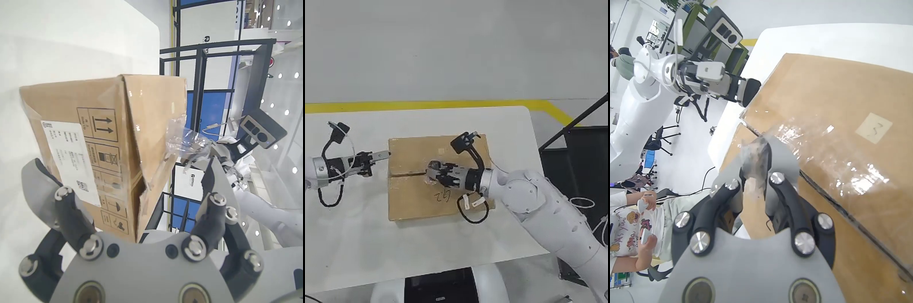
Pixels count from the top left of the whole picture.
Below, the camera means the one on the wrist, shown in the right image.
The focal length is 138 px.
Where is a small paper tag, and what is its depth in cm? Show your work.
Location: (874, 128)
Opposite edges: (865, 138), (882, 117)
Apparent size = √((882 − 865)² + (138 − 117)²) = 27 px
Physical size ≈ 2.1 cm
Distance = focal length × physical size / apparent size = 138 × 2.1 / 27 = 10.7 cm
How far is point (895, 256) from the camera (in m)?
0.08
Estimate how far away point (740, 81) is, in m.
0.27
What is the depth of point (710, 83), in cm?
23.3
